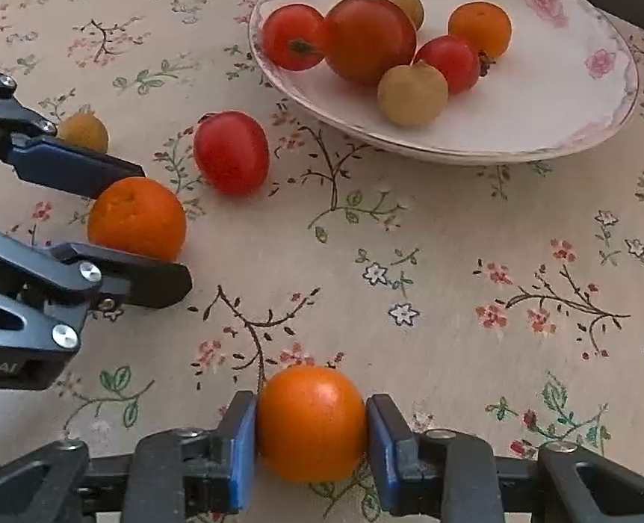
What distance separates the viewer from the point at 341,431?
0.425 feet

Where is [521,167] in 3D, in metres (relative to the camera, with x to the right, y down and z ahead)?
(0.087, -0.041, 0.231)

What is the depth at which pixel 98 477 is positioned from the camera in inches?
3.34

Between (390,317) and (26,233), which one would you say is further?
(26,233)

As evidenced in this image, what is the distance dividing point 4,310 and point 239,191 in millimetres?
116

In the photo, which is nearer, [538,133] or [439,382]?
[439,382]

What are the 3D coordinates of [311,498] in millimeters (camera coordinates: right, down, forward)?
(-3, 71, 157)

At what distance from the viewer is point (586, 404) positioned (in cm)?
16.9

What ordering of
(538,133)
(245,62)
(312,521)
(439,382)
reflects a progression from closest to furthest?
(312,521)
(439,382)
(538,133)
(245,62)

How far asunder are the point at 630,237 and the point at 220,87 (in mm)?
203

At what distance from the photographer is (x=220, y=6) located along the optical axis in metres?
0.310

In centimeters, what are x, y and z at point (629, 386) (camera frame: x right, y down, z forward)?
(10.9, 4.3, 17.2)

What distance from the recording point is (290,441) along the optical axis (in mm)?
128

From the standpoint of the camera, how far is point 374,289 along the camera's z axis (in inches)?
7.81

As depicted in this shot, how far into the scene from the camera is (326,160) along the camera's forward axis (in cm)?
23.5

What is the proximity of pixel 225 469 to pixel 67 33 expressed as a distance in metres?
0.305

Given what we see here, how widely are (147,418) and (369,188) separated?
0.124m

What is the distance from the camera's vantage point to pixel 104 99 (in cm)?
26.2

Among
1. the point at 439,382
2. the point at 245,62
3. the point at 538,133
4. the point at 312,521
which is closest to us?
the point at 312,521

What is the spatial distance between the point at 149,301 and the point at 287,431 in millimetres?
76

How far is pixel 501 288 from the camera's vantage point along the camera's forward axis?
197mm

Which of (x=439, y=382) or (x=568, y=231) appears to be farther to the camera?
(x=568, y=231)

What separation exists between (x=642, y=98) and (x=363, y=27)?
0.161m
